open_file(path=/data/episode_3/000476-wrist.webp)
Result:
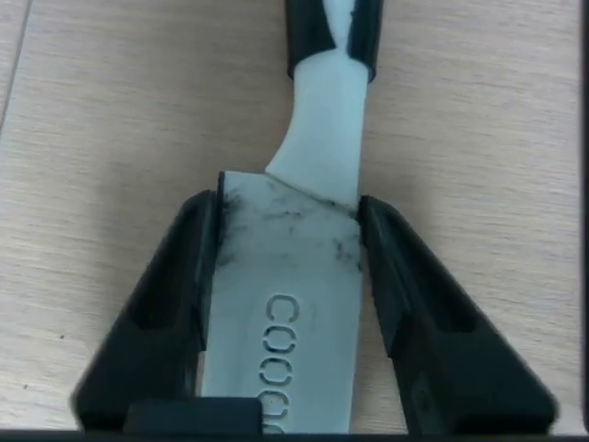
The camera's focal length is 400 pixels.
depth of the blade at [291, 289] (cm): 11.4
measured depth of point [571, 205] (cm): 13.1
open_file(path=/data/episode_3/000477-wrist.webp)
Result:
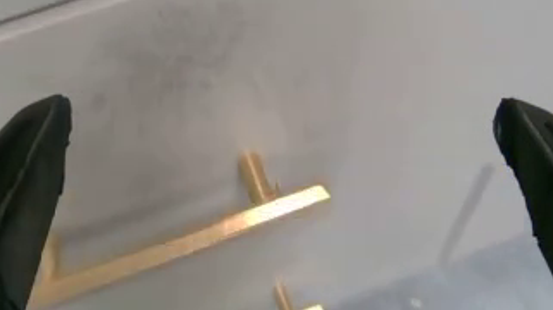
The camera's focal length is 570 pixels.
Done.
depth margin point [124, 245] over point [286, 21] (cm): 10.7
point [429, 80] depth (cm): 32.6
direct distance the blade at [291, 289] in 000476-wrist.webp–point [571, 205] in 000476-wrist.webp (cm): 9.1
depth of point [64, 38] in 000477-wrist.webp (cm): 20.1
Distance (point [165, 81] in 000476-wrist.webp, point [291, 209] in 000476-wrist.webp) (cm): 5.8
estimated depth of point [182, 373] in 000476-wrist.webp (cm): 6.8
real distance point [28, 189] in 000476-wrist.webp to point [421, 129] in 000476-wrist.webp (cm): 12.5
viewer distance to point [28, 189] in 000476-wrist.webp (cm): 12.0
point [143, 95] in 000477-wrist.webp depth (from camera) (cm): 24.3
